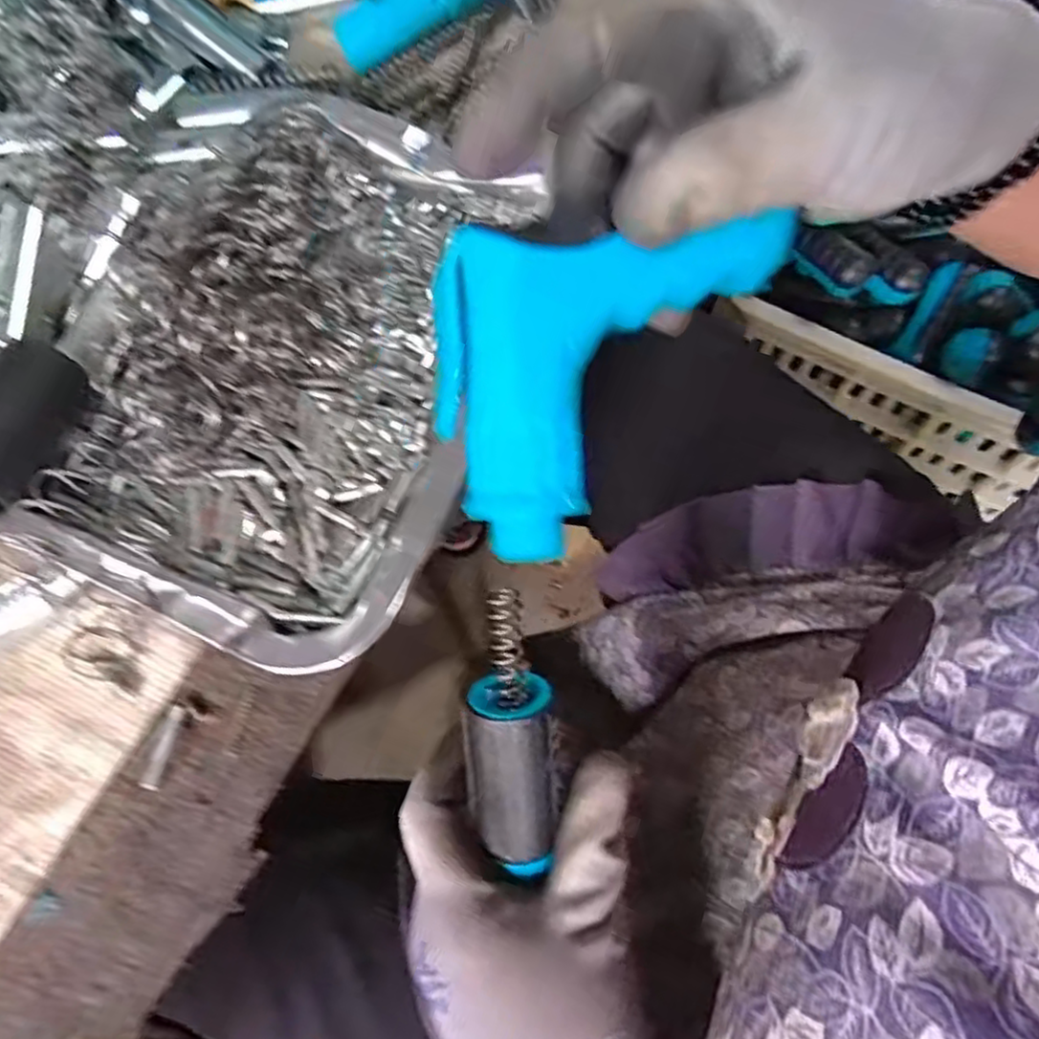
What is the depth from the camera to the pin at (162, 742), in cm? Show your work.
Edge pixels: (179, 704), (145, 790)
Real size parallel to the image plane ≈ 3.4 cm
Apparent size = √((179 - 145)² + (790 - 704)²) = 92 px
Focal length ≈ 690 px
Distance from the camera = focal length × real size / apparent size = 690 × 3.4 / 92 = 25.5 cm
